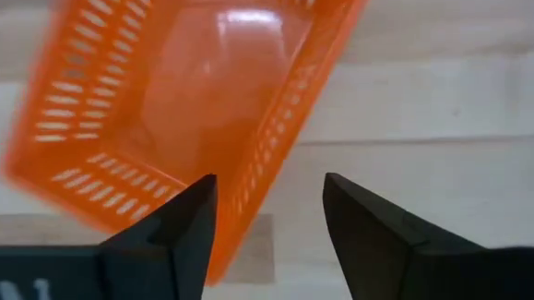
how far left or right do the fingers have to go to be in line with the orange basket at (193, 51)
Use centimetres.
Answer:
left 4.1 cm
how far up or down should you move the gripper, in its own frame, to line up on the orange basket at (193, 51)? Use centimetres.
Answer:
up 4.0 cm
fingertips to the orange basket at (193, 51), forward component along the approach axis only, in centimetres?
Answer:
8.8 cm
